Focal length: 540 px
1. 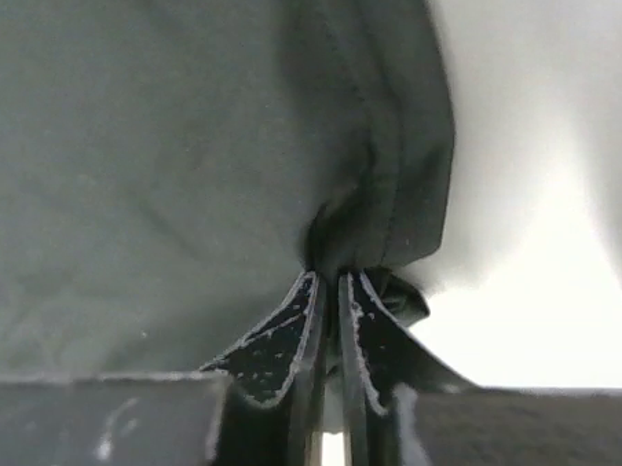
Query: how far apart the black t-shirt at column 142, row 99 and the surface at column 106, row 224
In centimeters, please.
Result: 5.5 centimetres
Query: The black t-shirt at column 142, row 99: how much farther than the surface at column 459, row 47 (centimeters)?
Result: 4.1 centimetres
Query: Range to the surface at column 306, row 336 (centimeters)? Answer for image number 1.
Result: 9.4 centimetres
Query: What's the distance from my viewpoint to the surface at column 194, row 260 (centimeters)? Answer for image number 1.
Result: 17.7 centimetres
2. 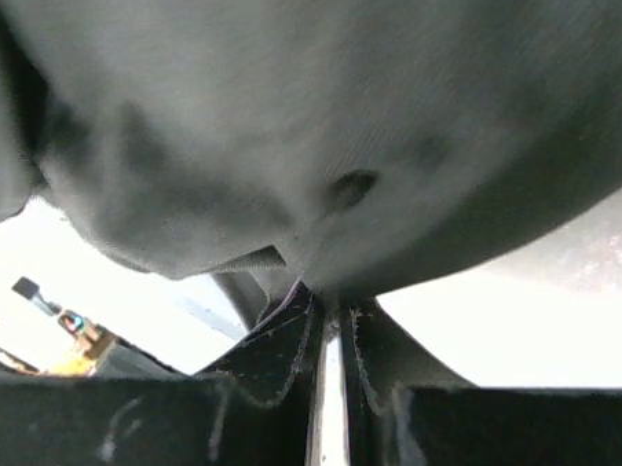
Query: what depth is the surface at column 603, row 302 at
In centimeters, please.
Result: 11.3 centimetres
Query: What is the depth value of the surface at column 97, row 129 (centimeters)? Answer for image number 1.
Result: 15.8 centimetres
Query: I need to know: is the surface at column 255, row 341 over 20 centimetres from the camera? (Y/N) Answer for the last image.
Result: N
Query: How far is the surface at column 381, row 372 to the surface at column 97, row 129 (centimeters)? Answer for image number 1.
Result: 11.9 centimetres
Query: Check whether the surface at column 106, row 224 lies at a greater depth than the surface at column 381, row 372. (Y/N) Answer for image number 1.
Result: Y
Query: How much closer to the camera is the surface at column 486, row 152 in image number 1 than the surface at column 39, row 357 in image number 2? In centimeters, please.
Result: 82.7 centimetres
